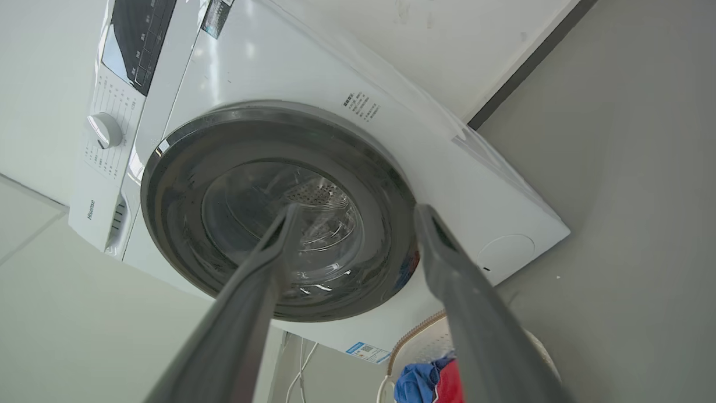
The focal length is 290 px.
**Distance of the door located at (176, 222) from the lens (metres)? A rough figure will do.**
0.50

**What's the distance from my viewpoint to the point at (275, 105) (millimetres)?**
380

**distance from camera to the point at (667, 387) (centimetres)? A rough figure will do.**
36

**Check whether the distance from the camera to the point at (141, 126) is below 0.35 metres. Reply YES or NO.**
NO

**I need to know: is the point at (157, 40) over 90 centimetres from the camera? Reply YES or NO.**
NO

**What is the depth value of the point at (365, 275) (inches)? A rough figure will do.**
22

